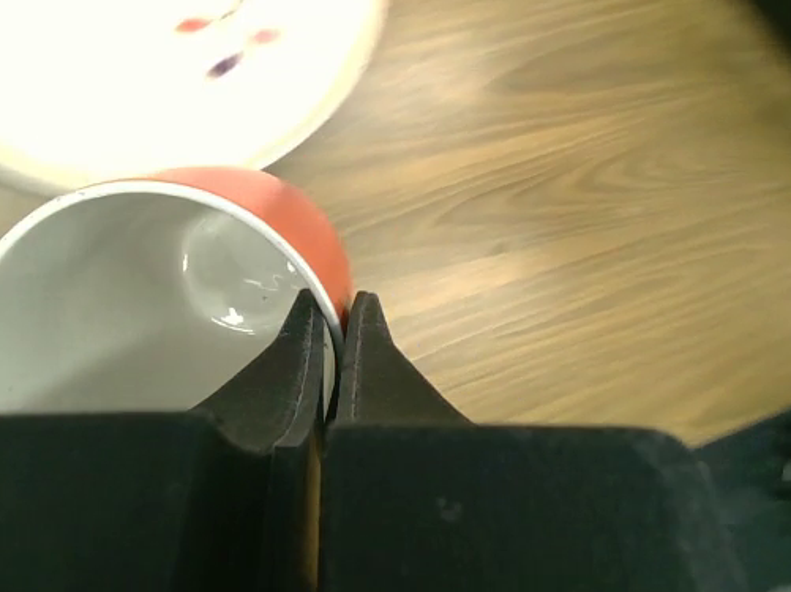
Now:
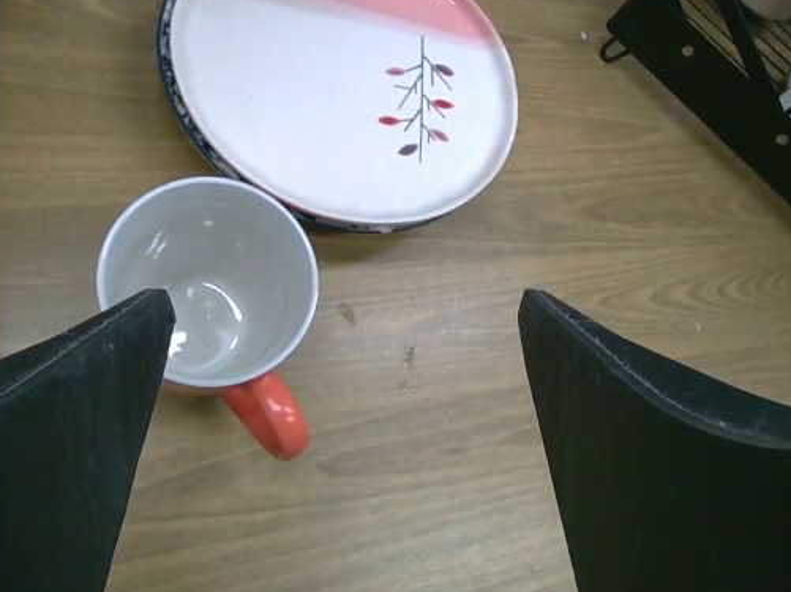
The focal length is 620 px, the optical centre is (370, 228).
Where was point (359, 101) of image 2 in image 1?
[140, 2]
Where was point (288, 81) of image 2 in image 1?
out of view
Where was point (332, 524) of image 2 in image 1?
hidden
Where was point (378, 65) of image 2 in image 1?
out of view
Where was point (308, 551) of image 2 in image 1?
hidden
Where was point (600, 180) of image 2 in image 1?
[523, 34]
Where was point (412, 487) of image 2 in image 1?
hidden
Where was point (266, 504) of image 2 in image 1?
hidden
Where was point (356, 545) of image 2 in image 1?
hidden
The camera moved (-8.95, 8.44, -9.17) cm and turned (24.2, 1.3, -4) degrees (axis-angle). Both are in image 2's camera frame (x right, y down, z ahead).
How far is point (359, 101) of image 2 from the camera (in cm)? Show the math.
Same point in image 1: (140, 2)
Lens distortion: small
With the camera's turn undone = (140, 2) rotated by (-24.2, -1.3, 4) degrees = (145, 257)
Shift in x = 145 - 359 = -214 px
Pixels from centre = 145 - 370 = -225 px
Depth = (focal length * move right - pixels from centre * move ahead) / shift = (620 * (-8.95) - (-225) * (-9.17)) / (-214) = (-5549 - 2063.25) / (-214) = -7612.25 / (-214) = 35.6 cm
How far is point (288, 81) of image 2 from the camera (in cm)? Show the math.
Same point in image 1: out of view, so can't triangulate
Depth ≈ 34.5 cm
